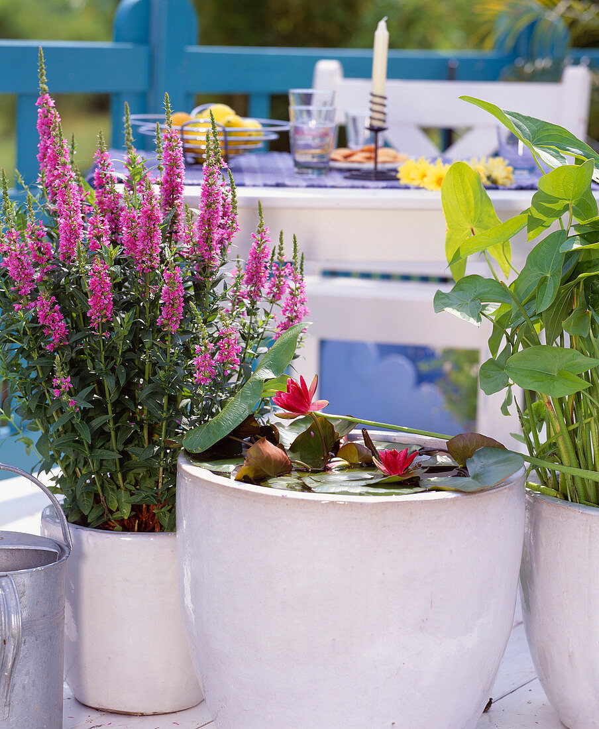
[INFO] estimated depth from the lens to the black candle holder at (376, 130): 236 cm
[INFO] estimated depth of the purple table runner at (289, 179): 224 cm
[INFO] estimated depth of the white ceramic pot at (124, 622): 176 cm
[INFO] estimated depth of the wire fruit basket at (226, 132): 226 cm
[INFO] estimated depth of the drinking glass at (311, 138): 232 cm
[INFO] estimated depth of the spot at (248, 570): 158 cm
